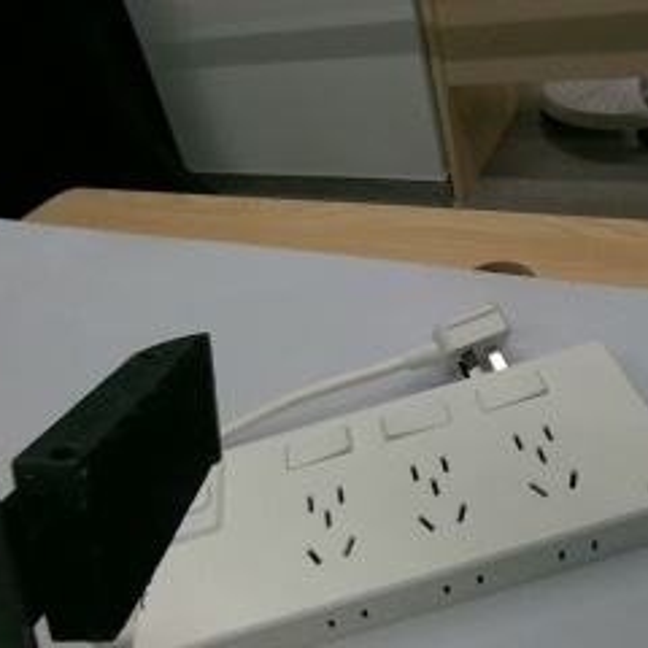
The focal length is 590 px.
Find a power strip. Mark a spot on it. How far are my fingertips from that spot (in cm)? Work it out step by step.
Where the fingertips would meet: pixel (445, 357), depth ~ 11.2 cm
Power strip: pixel (406, 506), depth ~ 22.7 cm
Ahead = object depth - fingertip depth = 22.7 - 11.2 = 11.5 cm
Right of the fingertips ~ -0.6 cm
Down from the fingertips ~ 6.4 cm
Distance = sqrt(ahead**2 + right**2 + down**2) = sqrt(11.5**2 + (-0.6)**2 + 6.4**2) = 13.2 cm
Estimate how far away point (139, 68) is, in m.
1.369
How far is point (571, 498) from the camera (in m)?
0.215
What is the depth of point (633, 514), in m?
0.207
